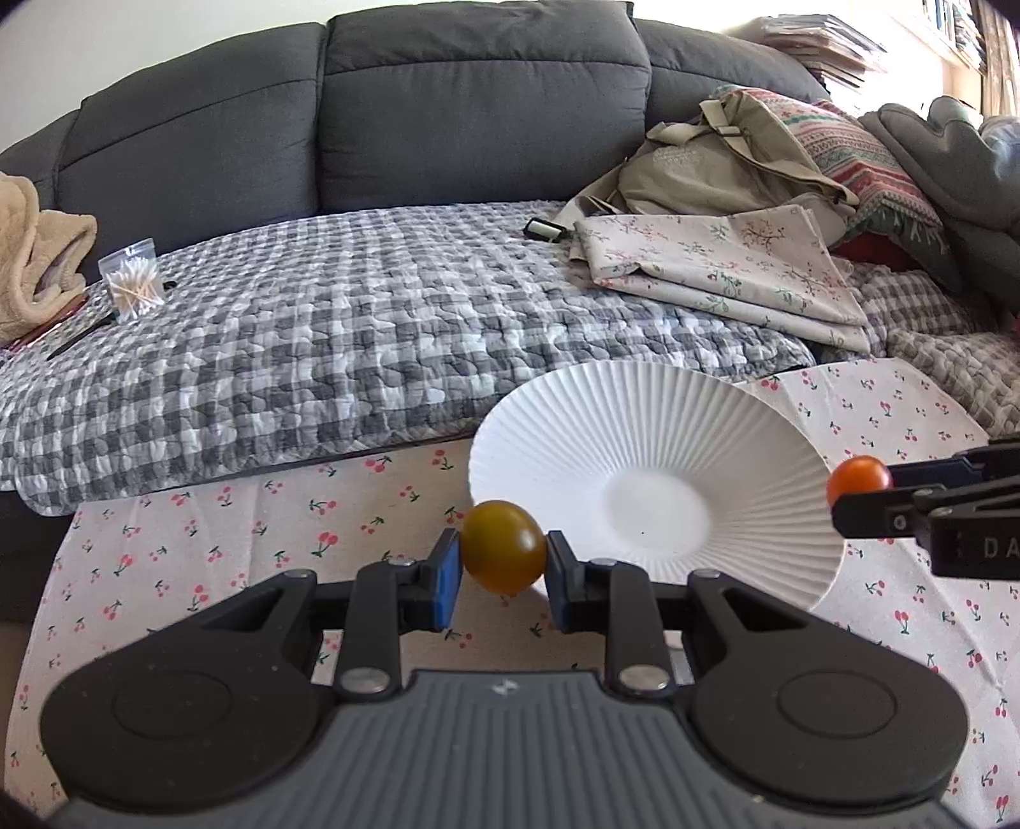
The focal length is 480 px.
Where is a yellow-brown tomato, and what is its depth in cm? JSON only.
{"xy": [502, 547], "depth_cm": 14.1}
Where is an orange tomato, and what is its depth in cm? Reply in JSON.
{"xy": [858, 480], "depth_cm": 15.7}
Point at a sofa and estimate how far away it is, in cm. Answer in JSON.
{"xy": [447, 96], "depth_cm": 63.7}
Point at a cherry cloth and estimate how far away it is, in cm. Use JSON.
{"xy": [255, 530], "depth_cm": 26.5}
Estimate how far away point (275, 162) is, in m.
0.64
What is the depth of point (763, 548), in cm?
22.6
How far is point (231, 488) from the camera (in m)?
0.29
